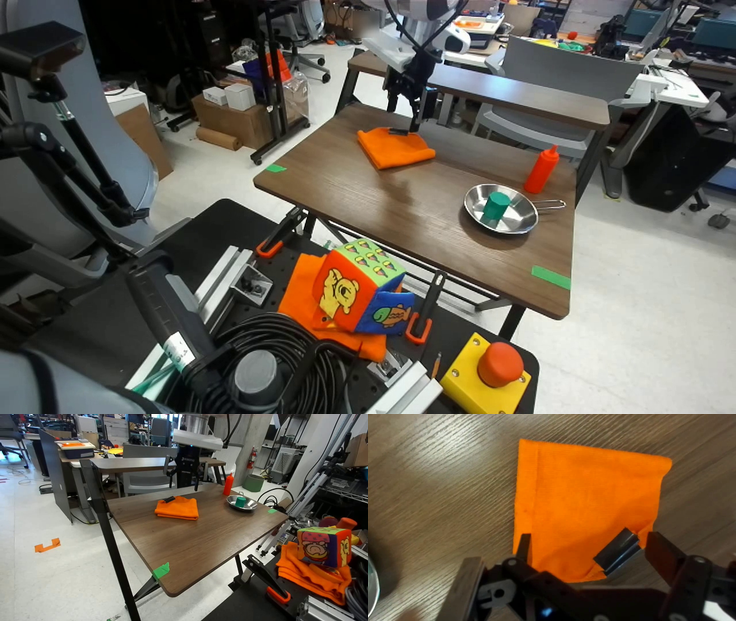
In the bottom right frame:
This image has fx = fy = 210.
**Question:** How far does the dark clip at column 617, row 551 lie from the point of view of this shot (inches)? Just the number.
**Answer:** 9.3

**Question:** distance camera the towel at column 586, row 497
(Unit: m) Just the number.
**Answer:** 0.233

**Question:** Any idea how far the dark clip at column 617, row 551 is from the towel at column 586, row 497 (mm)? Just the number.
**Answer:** 70

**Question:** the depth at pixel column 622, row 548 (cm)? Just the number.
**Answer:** 23.4

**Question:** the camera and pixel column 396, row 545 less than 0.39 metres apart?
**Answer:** Yep.

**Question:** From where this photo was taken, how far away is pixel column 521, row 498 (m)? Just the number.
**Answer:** 0.228

